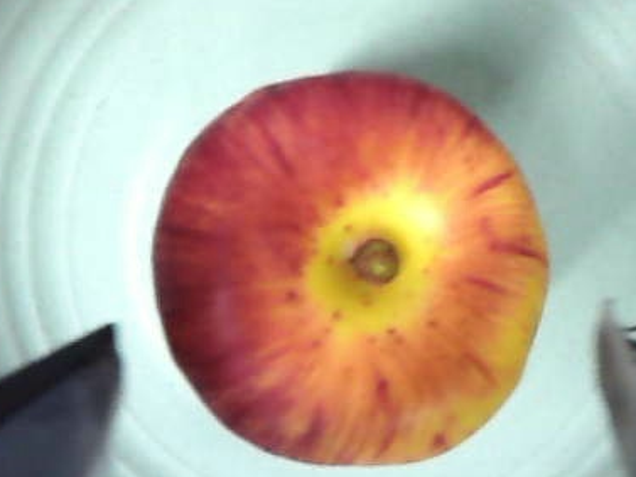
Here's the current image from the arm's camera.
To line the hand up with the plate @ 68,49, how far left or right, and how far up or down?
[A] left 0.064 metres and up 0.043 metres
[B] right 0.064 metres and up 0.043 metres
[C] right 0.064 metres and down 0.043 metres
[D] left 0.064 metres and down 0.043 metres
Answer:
A
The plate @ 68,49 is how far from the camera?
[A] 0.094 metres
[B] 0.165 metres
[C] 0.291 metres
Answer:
B
